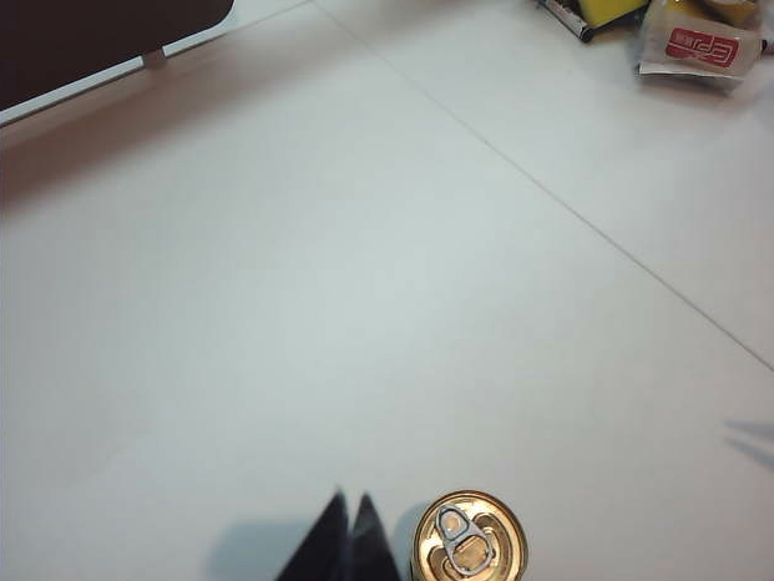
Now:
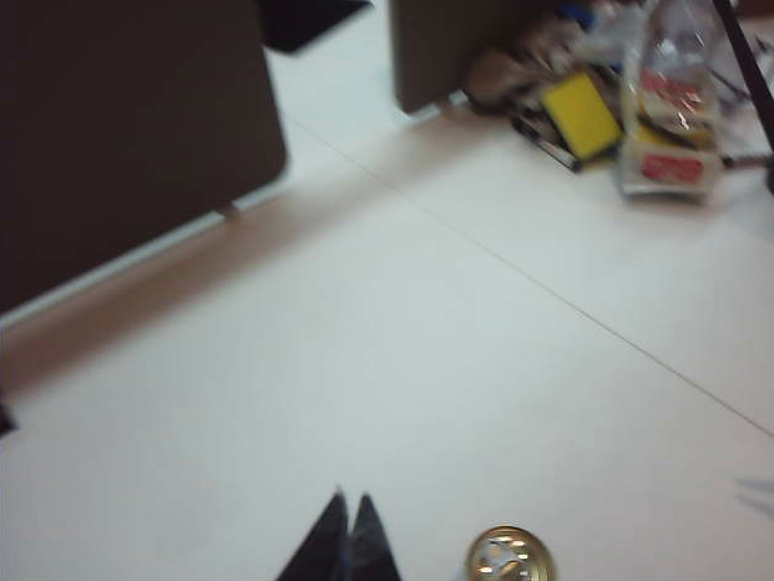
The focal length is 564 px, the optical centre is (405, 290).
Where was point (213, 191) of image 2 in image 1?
[130, 25]
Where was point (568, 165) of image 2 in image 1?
[578, 33]
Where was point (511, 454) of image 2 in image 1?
[478, 380]
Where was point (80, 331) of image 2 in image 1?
out of view
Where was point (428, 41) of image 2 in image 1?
out of view
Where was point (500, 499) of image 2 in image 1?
[461, 431]
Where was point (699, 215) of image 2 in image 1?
[723, 107]
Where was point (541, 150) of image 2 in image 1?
[547, 11]
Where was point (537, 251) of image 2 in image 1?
[531, 137]
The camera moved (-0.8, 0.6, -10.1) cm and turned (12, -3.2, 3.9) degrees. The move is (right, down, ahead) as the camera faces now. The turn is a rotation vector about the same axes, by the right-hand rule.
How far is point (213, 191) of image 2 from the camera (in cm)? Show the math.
In image 1: (130, 25)
Lens distortion: small
With the camera's turn undone = (130, 25) rotated by (-12, 3.2, -3.9) degrees = (173, 179)
Parallax in x = 173 - 213 = -40 px
Pixels from centre = 173 - 405 = -232 px
Depth = (focal length * move right - pixels from centre * move ahead) / parallax = (564 * (-0.8) - (-232) * (-10.1)) / (-40) = (-451.2 - 2343.2) / (-40) = -2794.4 / (-40) = 69.9 cm
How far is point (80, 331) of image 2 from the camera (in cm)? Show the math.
In image 1: out of view, so can't triangulate
Estimated depth ~ 62.6 cm
